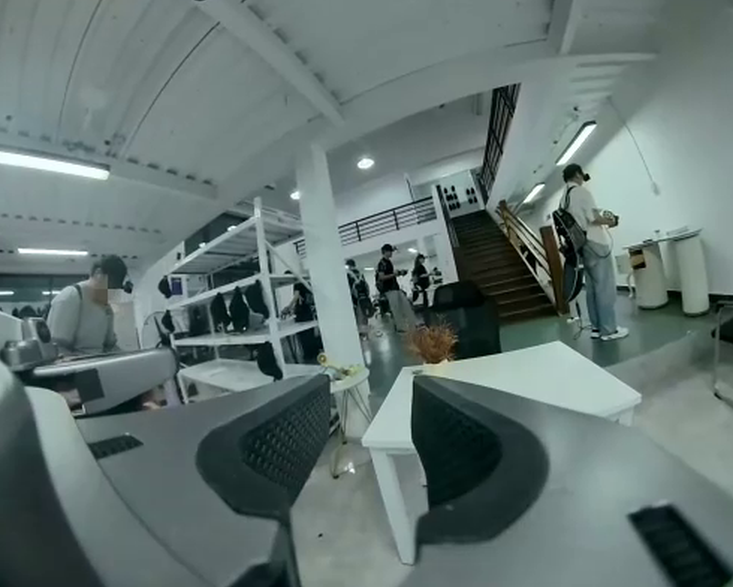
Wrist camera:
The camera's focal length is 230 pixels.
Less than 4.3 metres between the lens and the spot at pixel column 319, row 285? yes
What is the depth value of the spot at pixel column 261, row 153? about 2.02 metres
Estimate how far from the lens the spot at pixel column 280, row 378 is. about 1.43 metres
